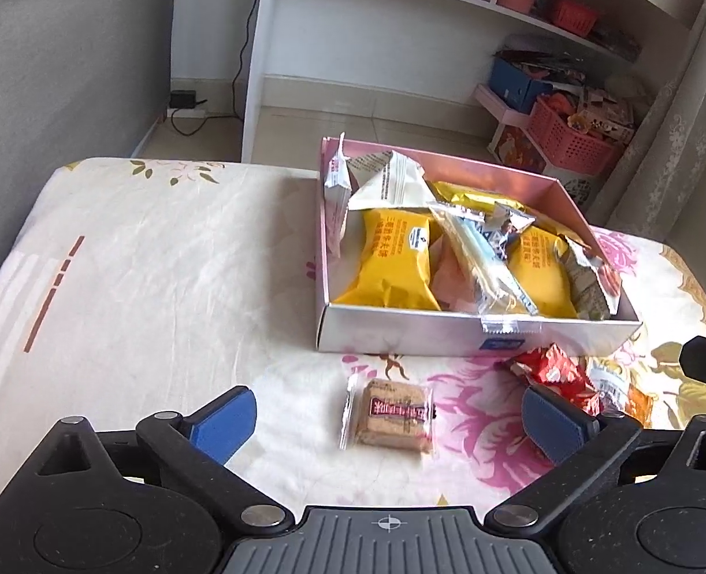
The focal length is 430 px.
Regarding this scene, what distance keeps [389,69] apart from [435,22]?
19.4 cm

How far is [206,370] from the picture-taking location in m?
0.25

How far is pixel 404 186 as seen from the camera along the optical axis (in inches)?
13.56

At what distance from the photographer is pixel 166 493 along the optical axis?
0.06 meters

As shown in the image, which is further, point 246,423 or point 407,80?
point 407,80

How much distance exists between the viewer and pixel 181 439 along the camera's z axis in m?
0.09

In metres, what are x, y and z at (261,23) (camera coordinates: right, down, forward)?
(-0.167, -0.449, 0.629)

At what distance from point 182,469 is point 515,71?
1.20 meters

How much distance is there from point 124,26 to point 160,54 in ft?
0.86

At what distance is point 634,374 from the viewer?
0.31 m

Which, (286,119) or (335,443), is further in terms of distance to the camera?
(286,119)

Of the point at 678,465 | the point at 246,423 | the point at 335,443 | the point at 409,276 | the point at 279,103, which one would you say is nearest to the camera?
the point at 678,465

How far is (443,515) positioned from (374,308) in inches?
7.45

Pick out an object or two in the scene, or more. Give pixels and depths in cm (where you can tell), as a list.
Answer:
- clear-wrapped brown biscuit [390,415]
- flowered cloth [160,291]: 28.2 cm

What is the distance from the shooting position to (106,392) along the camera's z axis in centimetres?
22.7

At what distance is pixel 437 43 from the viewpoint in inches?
41.51

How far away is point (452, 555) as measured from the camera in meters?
0.05

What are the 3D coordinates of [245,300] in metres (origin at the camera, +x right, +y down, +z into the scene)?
(-0.075, 0.010, 0.293)
